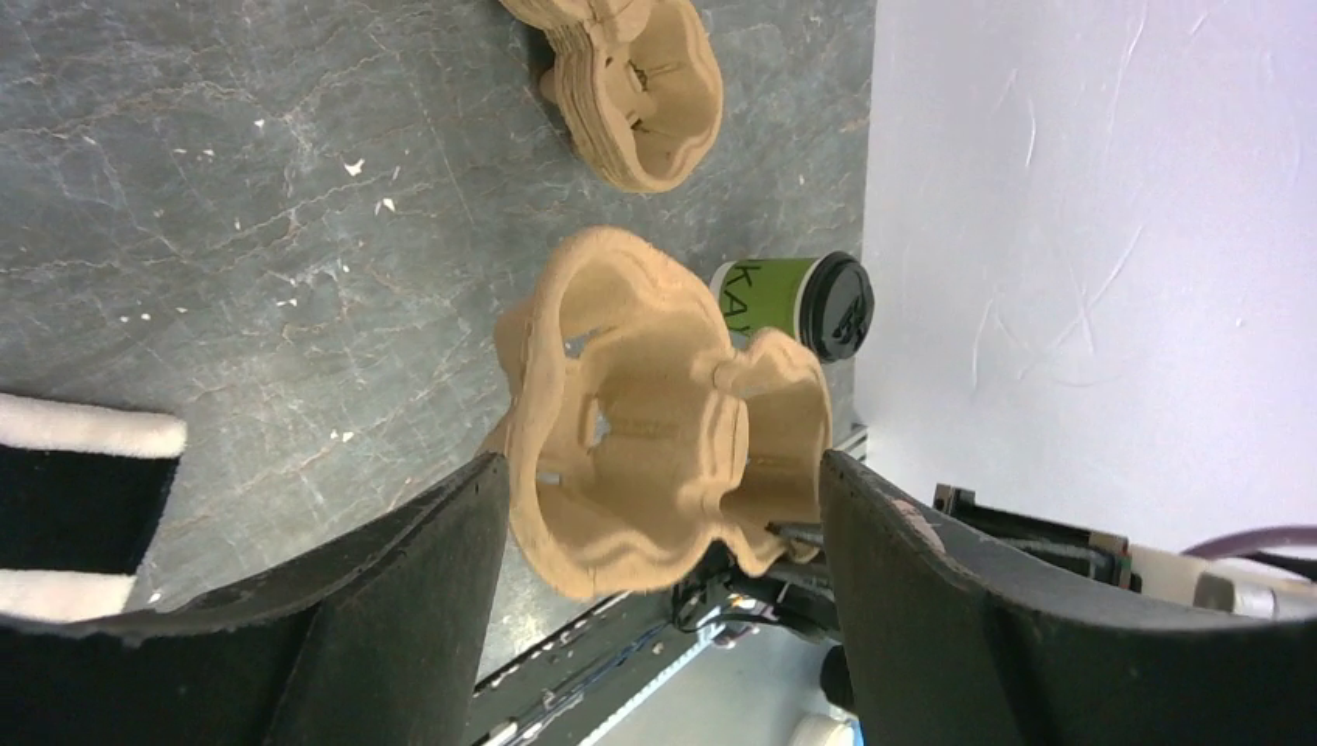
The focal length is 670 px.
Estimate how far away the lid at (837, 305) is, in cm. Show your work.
True size ≈ 8.5 cm
Edges: (837, 252), (837, 359)
Size in pixels = 359 - 252 = 107 px
Depth = focal length · true size / size in pixels = 670 · 8.5 / 107 = 53.2 cm
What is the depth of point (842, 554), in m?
0.123
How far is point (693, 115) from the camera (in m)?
0.444
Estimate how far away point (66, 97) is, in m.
0.258
